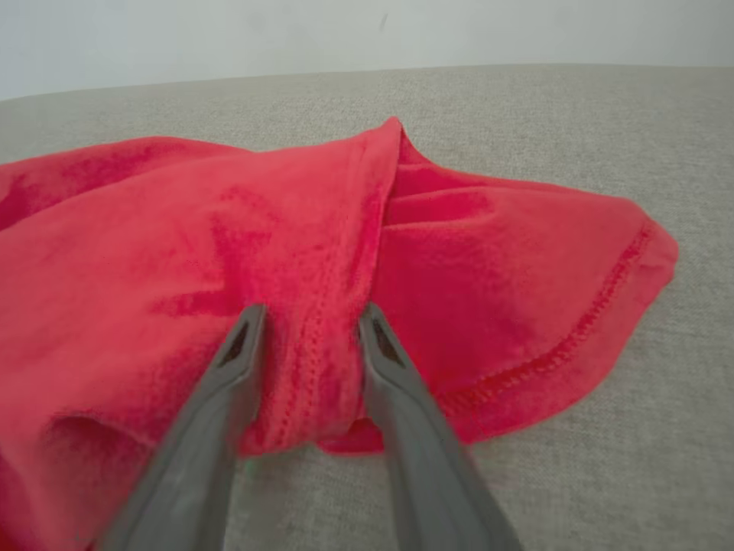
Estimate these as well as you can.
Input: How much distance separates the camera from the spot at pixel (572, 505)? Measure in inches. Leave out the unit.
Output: 3.8
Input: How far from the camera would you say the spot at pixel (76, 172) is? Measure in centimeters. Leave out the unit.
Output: 16.3
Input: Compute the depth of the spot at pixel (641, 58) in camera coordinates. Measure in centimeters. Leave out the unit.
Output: 41.2
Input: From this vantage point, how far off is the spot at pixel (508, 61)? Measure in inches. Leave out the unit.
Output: 17.2
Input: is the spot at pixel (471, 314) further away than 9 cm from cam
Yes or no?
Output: yes
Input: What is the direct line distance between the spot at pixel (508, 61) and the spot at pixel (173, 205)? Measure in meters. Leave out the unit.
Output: 0.423
